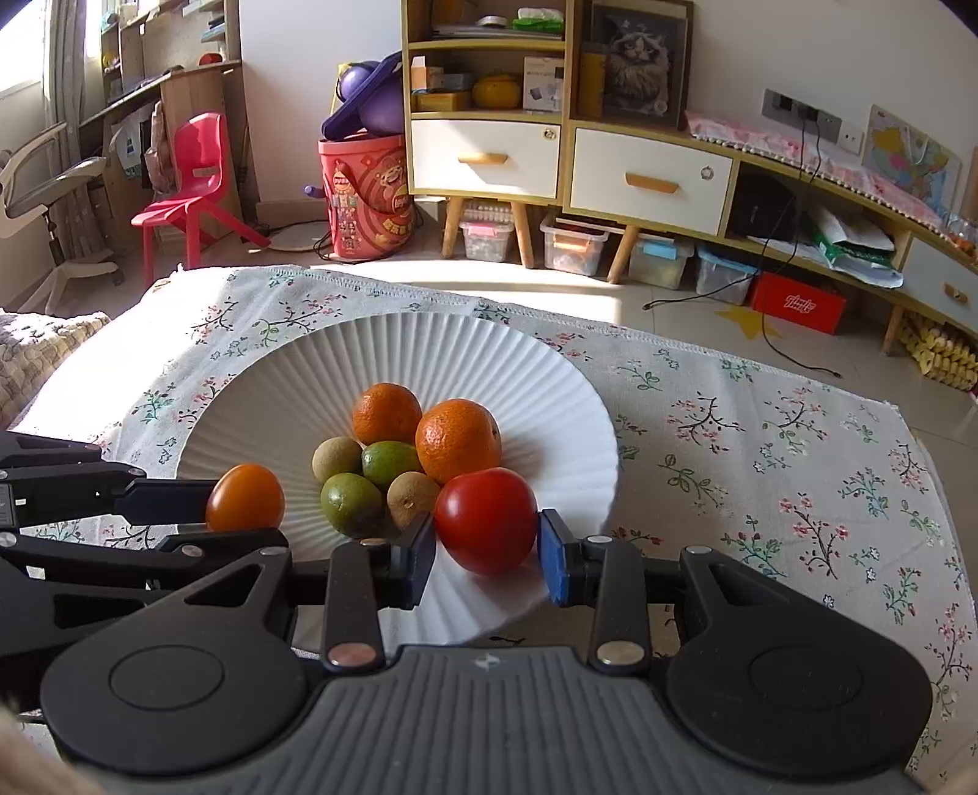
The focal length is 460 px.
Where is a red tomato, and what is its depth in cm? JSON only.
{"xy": [486, 521], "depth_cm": 13.1}
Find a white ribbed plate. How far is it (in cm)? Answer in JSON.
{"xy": [477, 361], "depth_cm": 26.6}
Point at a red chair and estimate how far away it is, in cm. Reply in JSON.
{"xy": [190, 184], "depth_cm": 114.3}
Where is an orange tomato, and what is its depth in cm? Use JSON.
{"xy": [246, 497], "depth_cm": 15.5}
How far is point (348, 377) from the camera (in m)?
0.27
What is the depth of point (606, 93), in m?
0.95
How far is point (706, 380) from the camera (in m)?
0.31
